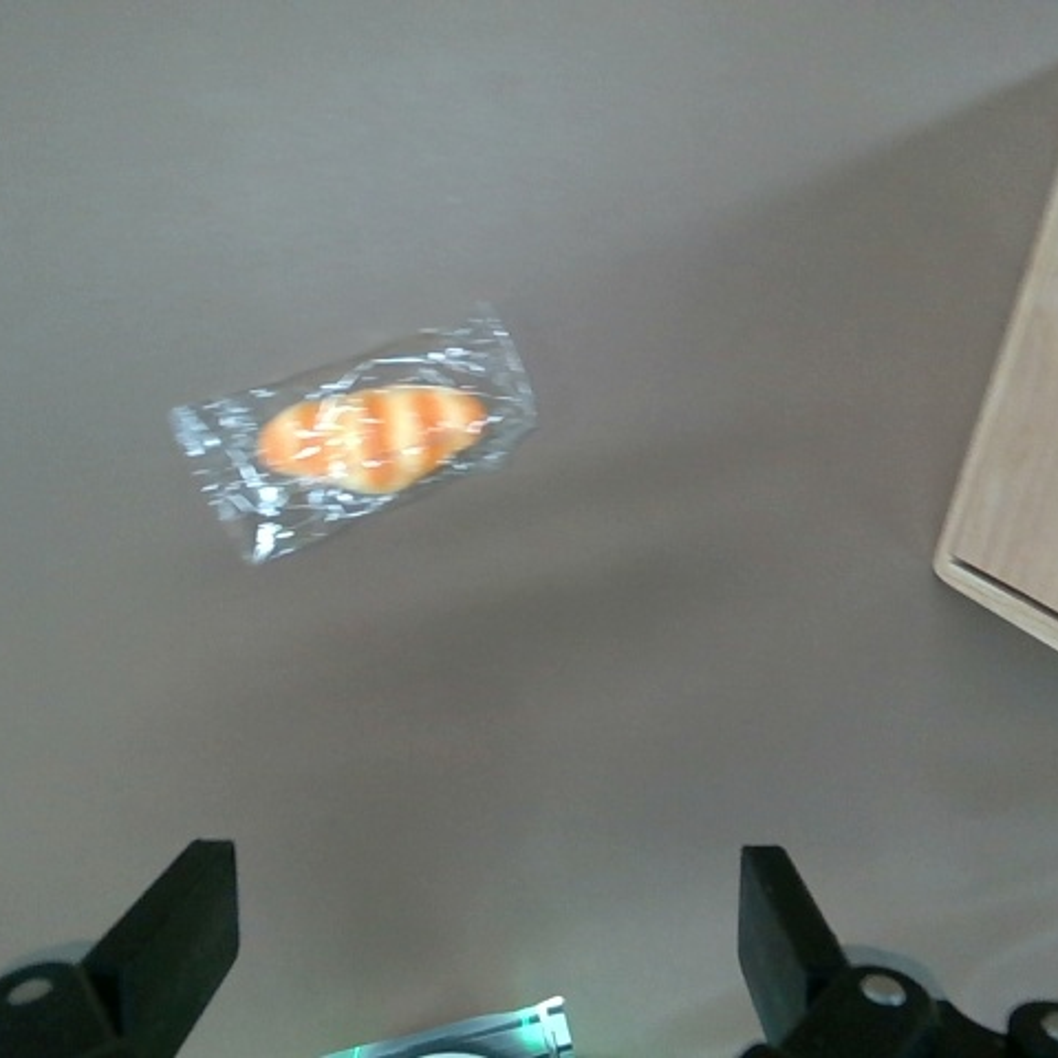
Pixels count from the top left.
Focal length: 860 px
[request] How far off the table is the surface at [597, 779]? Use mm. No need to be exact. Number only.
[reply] 0
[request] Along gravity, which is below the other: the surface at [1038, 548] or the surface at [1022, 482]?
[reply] surface at [1022, 482]
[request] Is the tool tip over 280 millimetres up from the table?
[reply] Yes
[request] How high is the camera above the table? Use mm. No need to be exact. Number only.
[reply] 518
